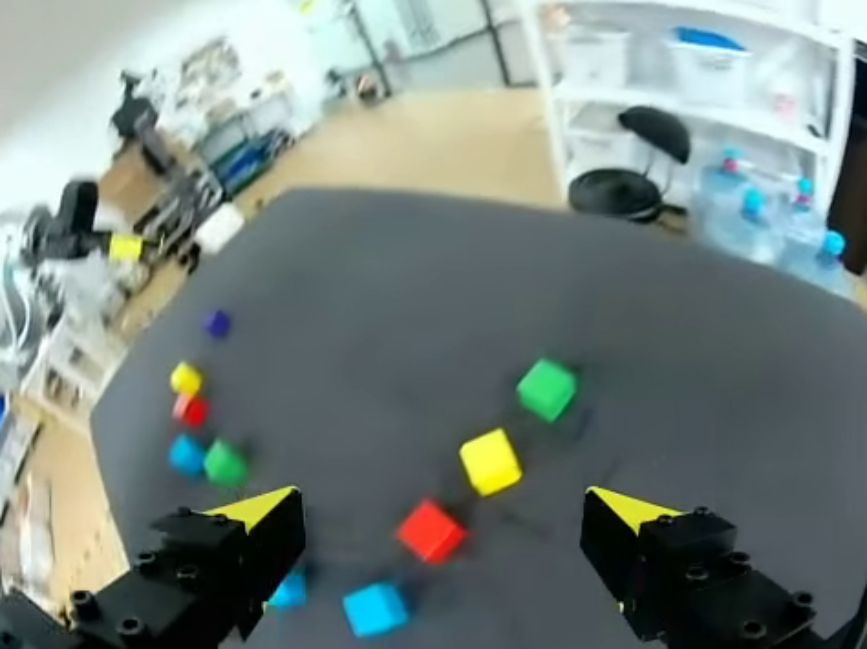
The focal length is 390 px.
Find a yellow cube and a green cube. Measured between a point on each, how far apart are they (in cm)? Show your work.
Yellow cube: at (491, 461), depth: about 25.6 cm
Green cube: at (547, 388), depth: about 27.7 cm
Offset in the image plane: about 6.5 cm
Depth offset = 27.7 - 25.6 = 2.1 cm
Distance = sqrt(offset in the image plane^2 + depth offset^2) = sqrt(6.5^2 + 2.1^2) = 6.8 cm
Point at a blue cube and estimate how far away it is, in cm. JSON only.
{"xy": [377, 609], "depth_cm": 21.1}
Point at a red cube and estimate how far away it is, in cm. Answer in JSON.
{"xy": [427, 531], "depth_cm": 23.9}
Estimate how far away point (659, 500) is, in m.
0.232
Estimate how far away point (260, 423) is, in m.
0.373
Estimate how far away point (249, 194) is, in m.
2.949
